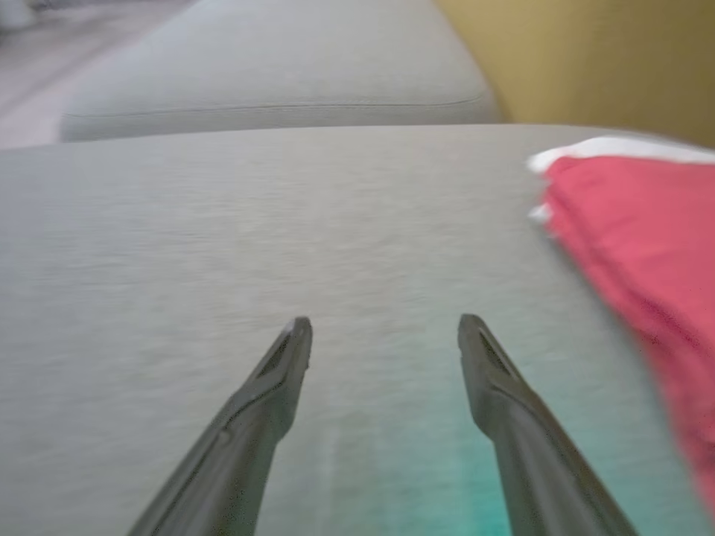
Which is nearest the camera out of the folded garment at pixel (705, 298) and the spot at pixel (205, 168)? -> The folded garment at pixel (705, 298), it seems.
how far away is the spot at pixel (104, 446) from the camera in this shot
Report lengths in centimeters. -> The camera is 10.9 cm from the spot at pixel (104, 446).
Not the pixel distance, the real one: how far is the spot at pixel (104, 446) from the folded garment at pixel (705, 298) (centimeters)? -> Close to 19.2 cm.
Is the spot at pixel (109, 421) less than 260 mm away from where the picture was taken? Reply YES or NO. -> YES
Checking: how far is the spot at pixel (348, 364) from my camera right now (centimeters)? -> That's 12.7 cm.
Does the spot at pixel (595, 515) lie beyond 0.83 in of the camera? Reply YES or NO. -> YES
